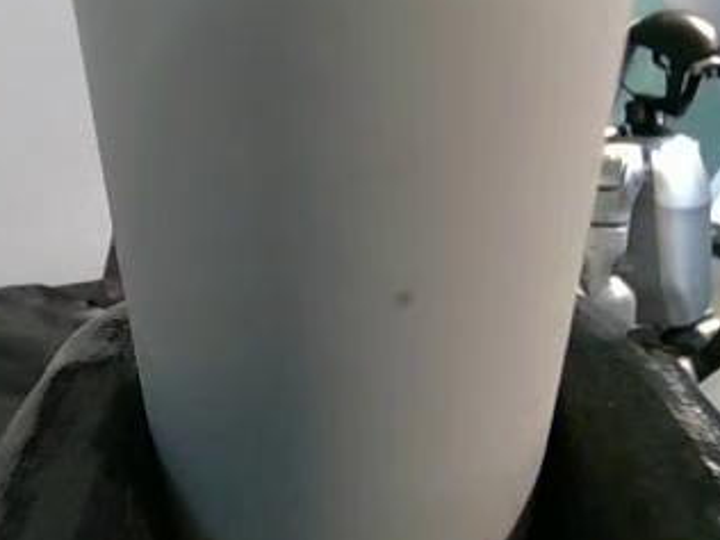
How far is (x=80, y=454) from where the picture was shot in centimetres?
6.3

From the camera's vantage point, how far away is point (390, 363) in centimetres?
5.9

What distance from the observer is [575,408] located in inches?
2.83

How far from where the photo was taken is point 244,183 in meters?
0.054

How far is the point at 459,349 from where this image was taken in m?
0.060

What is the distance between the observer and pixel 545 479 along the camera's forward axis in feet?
0.246

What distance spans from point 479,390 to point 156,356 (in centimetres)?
2.2

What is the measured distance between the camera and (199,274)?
0.058 metres

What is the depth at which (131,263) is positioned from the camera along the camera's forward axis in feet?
0.203

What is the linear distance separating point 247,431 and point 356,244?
1.6cm

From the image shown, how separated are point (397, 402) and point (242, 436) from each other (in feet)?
0.035

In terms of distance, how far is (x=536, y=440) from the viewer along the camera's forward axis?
0.231ft

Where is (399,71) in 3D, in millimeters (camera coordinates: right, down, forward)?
(2, -11, 52)

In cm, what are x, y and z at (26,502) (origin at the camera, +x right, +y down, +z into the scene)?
(-2.1, 1.5, 5.8)

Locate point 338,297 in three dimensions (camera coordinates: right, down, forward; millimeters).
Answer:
(-1, 2, 56)
